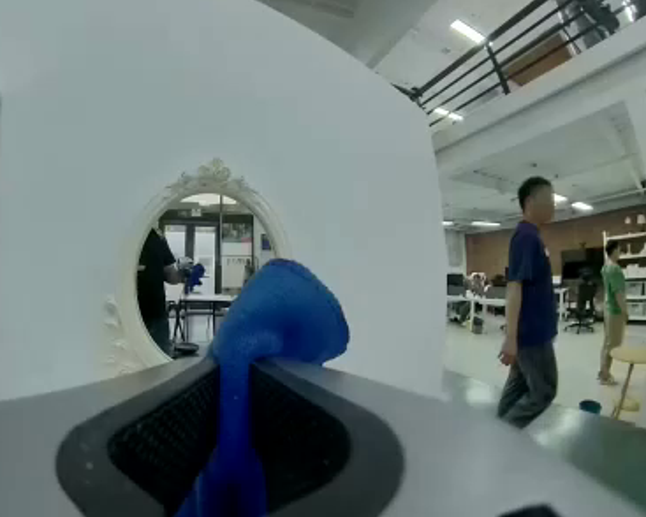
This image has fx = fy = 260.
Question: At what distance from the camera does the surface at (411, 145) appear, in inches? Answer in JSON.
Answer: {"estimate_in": 47.6}

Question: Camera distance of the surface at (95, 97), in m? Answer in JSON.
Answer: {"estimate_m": 0.572}

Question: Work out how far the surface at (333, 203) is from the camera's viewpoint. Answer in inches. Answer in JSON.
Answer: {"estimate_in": 38.1}

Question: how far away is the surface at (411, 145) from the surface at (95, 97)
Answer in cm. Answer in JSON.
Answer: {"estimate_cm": 131.7}

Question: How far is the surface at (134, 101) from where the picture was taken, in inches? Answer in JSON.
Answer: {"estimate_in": 25.1}

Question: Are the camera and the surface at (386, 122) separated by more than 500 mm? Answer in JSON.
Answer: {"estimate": true}

